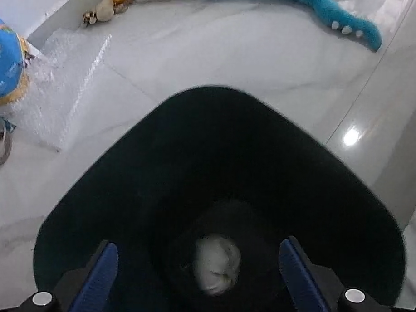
the white crumpled wad @ (x=217, y=262) width (inches):
2.6
the dark bin @ (x=357, y=206)-the white crumpled wad @ (x=217, y=262) closer to camera:
dark bin
